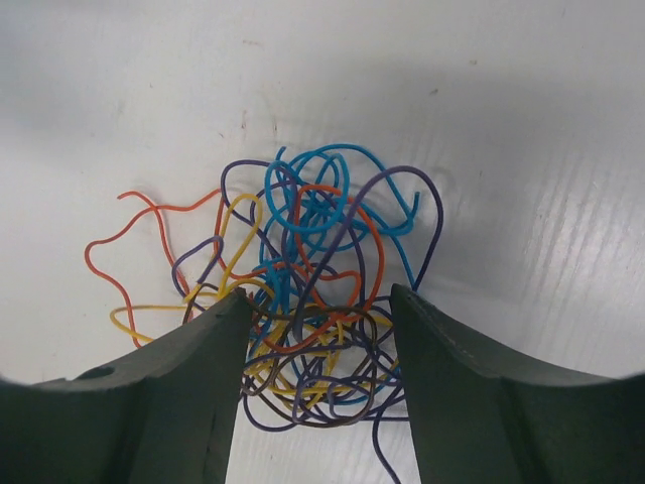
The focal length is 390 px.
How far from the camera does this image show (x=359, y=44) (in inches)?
6.29

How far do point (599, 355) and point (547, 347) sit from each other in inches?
0.66

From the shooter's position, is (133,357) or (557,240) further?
(557,240)

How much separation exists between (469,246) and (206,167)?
0.421 ft

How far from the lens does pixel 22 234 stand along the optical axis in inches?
9.90

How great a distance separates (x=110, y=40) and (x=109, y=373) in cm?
20.1

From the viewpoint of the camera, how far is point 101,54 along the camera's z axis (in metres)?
0.209

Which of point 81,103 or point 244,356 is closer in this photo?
point 244,356

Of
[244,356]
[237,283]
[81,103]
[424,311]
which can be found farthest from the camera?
[81,103]

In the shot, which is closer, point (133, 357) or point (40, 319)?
point (133, 357)

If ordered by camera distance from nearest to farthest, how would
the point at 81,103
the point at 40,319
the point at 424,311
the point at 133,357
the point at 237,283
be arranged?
the point at 133,357, the point at 424,311, the point at 237,283, the point at 81,103, the point at 40,319

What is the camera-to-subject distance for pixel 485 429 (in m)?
0.065

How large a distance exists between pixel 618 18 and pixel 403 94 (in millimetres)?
72

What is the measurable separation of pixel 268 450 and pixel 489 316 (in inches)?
5.21

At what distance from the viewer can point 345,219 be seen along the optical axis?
6.35 inches

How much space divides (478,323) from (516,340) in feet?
0.050

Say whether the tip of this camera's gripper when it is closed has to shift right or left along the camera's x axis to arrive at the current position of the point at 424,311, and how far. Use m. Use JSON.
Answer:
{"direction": "right", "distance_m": 0.031}

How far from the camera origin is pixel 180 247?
8.15 inches

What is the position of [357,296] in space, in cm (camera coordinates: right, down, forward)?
(1.5, 2.1, 17.1)

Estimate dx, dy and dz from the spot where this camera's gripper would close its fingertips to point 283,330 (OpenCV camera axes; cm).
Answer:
(-1.6, 1.8, 1.9)

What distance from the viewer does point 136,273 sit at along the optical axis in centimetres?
22.1

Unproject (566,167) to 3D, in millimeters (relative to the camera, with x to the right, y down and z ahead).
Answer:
(87, -28, 139)

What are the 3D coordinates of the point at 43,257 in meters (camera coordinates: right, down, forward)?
(-0.178, 0.006, 0.247)

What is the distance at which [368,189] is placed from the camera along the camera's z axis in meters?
0.166

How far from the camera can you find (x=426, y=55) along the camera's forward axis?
151mm

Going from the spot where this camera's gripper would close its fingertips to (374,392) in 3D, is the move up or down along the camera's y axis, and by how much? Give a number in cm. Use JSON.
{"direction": "down", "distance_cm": 4.5}

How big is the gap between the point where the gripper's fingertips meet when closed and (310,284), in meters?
0.013
